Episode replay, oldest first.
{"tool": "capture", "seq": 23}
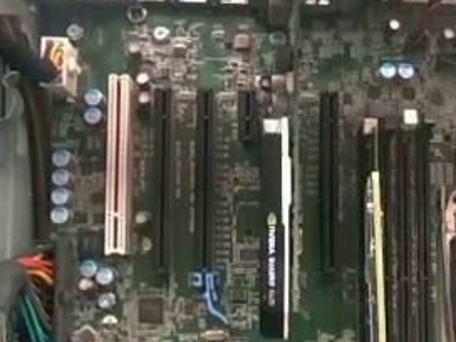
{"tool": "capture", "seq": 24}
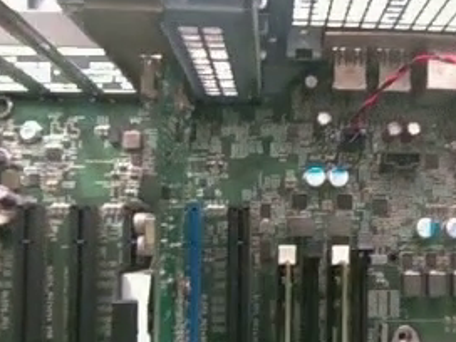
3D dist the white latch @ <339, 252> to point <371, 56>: 8 centimetres
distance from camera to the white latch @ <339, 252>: 26 centimetres
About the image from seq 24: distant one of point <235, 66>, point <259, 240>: Point <259, 240>
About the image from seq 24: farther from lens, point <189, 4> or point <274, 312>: Point <274, 312>
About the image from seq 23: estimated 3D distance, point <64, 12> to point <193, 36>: 6 centimetres
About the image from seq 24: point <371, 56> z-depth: 26 centimetres
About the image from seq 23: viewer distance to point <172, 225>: 33 centimetres
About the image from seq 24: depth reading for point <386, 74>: 26 centimetres
